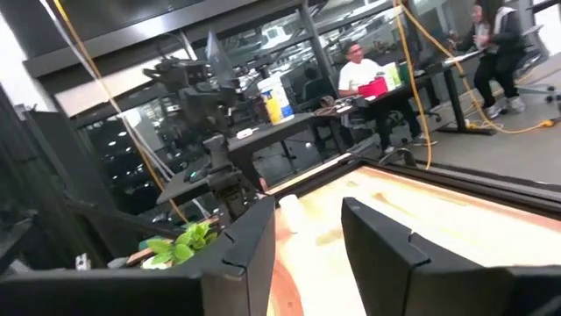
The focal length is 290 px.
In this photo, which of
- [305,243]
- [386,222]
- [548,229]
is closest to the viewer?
[386,222]

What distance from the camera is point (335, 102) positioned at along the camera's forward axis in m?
2.92

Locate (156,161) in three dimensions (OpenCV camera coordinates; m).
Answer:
(-1.489, 0.049, 3.220)

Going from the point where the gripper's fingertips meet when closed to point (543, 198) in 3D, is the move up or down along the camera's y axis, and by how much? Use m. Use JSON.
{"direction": "down", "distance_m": 0.036}

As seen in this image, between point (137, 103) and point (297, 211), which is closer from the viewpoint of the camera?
point (297, 211)

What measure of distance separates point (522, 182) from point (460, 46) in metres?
1.78

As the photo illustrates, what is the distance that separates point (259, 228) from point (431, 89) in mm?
4025

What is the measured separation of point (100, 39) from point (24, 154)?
11.254 ft

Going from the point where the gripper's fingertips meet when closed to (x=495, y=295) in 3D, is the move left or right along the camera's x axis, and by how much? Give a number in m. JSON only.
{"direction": "right", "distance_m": 0.018}

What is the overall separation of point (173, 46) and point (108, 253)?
2.48 meters

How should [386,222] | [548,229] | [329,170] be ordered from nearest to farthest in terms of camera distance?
[386,222]
[548,229]
[329,170]

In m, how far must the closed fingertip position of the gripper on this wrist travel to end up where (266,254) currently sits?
0.03

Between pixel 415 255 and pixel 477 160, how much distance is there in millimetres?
2865

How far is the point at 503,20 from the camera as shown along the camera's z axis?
2860 mm

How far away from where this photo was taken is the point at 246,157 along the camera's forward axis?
126.0 centimetres

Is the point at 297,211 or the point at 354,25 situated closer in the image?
the point at 297,211

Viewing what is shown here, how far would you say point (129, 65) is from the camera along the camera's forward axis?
11.303ft

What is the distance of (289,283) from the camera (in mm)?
437

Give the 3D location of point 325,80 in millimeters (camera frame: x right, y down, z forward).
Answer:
(525, -1027, 3743)

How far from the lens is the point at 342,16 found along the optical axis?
370.1cm

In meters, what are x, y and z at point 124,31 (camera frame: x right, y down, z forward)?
(-1.928, -1.509, 3.326)

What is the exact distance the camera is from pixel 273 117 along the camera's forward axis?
134.2cm

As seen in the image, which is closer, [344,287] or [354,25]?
[344,287]

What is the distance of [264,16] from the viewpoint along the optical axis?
3.60m

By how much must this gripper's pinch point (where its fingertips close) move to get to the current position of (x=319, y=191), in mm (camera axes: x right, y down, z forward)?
(79, 73, 652)

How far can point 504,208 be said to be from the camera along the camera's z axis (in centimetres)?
40.3

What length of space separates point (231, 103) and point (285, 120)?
772 mm
